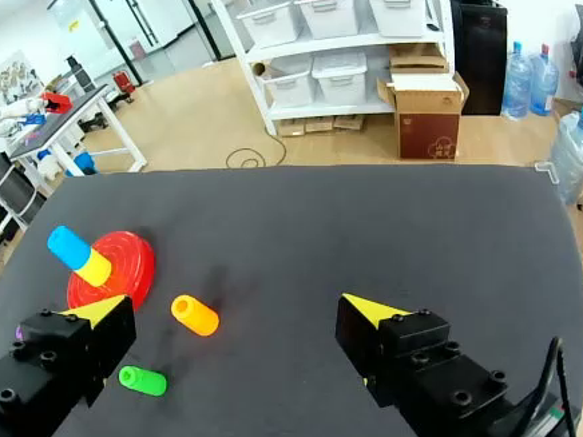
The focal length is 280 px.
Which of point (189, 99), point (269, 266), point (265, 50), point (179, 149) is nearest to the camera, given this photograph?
point (269, 266)

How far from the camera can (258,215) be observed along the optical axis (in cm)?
38.0

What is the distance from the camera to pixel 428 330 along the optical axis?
7.4cm

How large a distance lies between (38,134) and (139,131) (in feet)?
4.000

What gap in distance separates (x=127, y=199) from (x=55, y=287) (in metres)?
0.241

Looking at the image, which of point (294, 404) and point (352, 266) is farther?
point (352, 266)

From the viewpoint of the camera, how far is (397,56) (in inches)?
45.09

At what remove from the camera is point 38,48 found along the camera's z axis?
2134 millimetres

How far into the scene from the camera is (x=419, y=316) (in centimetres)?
8.3

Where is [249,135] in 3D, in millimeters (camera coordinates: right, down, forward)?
(-253, -512, 1683)

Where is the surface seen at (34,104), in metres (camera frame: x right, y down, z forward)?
(-1.197, -0.535, 0.839)

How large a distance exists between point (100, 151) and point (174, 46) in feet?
5.552

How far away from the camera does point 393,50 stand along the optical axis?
1.184 m

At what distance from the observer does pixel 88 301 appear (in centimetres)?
32.9

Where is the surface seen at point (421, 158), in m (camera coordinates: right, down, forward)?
(0.643, -0.278, 1.254)

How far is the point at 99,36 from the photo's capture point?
2.601 m

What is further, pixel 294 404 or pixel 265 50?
pixel 265 50

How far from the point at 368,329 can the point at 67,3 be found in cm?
467.9

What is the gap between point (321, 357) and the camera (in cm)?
24.8

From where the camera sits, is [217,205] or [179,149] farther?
[179,149]

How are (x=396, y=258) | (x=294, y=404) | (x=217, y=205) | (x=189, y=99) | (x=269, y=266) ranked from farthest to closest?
(x=189, y=99)
(x=217, y=205)
(x=269, y=266)
(x=396, y=258)
(x=294, y=404)

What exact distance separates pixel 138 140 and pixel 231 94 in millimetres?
897

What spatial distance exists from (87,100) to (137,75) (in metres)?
2.514
